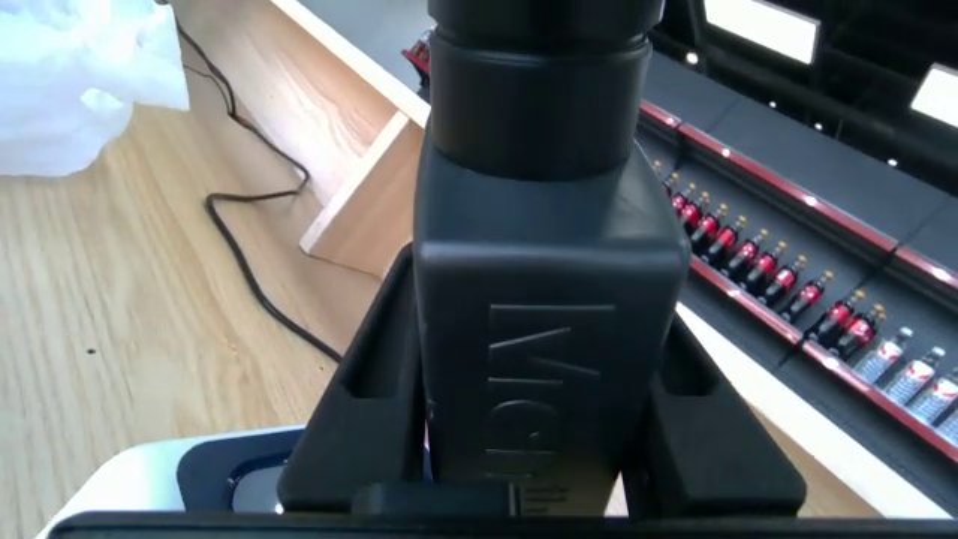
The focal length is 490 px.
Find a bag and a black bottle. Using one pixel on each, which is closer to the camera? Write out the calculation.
Bag: at (92, 62), depth ~ 24.7 cm
Black bottle: at (746, 253), depth ~ 173.0 cm
Depths: 24.7 < 173.0
Closer: bag
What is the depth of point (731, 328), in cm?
177.5
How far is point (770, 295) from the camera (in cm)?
166.6
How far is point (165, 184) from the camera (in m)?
0.381
